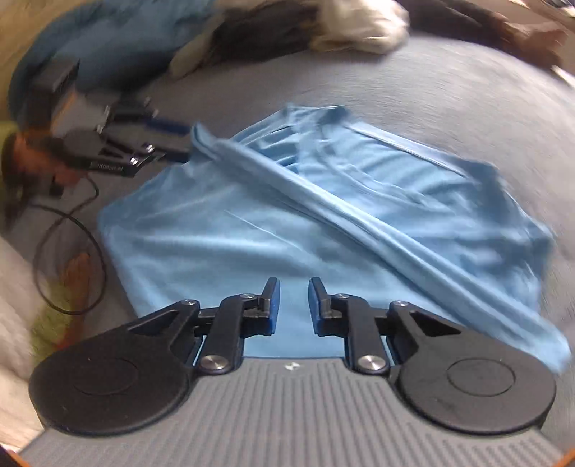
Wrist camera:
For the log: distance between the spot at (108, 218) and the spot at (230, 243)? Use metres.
0.205 meters.
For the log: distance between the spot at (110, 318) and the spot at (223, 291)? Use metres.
0.148 meters.
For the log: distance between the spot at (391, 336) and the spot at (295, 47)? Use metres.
0.642 meters.
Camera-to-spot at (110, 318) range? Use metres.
0.232 meters.
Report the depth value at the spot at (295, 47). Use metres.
0.539 meters.
